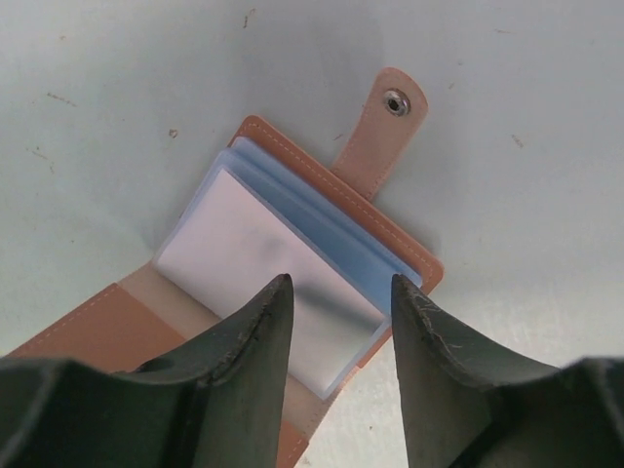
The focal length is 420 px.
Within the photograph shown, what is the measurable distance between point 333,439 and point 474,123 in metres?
0.15

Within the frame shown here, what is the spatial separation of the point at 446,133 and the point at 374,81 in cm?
3.5

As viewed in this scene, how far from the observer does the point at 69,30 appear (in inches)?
7.71

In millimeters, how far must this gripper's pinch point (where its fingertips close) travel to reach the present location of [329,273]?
13

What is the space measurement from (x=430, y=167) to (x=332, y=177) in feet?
0.13

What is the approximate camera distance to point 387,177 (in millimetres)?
169

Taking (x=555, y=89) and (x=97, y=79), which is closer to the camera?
(x=555, y=89)

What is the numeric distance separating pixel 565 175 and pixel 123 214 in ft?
0.63

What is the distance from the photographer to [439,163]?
163 millimetres

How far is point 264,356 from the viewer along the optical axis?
93 millimetres

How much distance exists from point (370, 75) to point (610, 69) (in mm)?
88

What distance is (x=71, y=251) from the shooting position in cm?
21.1

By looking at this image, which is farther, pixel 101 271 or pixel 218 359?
pixel 101 271

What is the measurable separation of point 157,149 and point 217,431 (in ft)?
0.51

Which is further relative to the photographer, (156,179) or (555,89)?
(156,179)

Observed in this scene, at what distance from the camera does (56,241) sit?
0.21 meters

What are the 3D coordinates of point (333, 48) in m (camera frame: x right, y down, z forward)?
(0.009, -0.074, 0.167)

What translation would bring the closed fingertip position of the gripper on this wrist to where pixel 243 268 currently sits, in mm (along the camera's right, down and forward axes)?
(-38, -4, 23)

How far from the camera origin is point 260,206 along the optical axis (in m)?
0.17

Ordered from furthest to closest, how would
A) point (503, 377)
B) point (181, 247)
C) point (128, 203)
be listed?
point (128, 203) → point (181, 247) → point (503, 377)

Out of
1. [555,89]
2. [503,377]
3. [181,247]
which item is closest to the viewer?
[503,377]

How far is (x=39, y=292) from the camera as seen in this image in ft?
0.72

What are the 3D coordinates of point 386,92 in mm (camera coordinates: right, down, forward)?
(30, -56, 164)

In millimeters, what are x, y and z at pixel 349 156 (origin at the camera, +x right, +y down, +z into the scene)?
(16, -32, 171)

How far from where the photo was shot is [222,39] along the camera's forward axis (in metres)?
0.18

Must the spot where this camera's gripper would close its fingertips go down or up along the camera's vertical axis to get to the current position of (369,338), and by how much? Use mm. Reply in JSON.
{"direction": "down", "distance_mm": 23}

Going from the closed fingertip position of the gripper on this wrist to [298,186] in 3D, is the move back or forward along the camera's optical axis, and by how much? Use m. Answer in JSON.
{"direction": "forward", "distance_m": 0.022}
